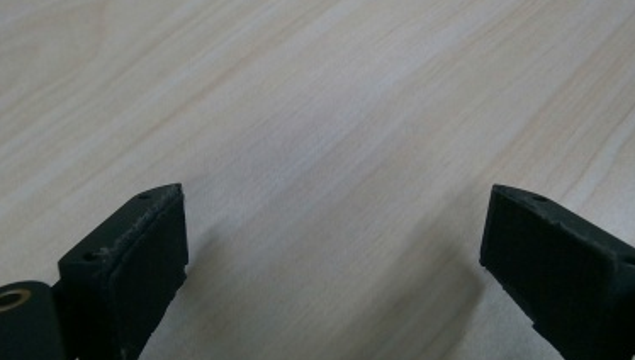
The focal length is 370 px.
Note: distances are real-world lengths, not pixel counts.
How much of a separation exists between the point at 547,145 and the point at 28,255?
16.6cm

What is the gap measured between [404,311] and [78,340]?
78 millimetres

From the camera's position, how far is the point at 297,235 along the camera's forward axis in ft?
0.36

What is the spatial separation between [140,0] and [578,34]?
0.17 metres

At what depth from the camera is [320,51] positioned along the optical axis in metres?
0.14

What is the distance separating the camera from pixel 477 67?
0.14 m

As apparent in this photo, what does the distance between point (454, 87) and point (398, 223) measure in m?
0.06

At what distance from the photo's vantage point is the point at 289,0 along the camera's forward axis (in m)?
0.15

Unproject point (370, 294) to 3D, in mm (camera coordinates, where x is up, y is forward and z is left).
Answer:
(-32, 104, -15)

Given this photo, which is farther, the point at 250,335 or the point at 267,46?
the point at 267,46

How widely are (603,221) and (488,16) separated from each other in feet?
0.28

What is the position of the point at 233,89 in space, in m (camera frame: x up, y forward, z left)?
(0.032, 0.129, 0.030)

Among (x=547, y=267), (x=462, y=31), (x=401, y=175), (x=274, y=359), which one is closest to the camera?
(x=547, y=267)

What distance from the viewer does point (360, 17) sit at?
0.469ft

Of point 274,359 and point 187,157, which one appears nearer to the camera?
point 274,359

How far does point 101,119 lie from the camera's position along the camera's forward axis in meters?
0.12

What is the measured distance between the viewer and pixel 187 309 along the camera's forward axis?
10.1 cm

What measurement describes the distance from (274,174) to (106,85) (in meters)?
0.07

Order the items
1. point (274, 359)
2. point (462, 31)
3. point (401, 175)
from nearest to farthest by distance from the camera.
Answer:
1. point (274, 359)
2. point (401, 175)
3. point (462, 31)

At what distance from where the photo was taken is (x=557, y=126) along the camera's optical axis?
0.13 metres

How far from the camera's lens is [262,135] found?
0.401 feet

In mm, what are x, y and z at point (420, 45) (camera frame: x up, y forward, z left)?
(50, 139, -38)

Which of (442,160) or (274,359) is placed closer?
(274,359)
